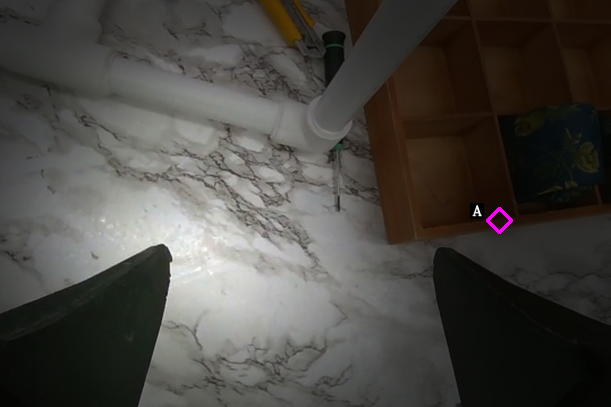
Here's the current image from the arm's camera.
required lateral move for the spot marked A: right
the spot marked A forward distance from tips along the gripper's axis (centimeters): 12.1
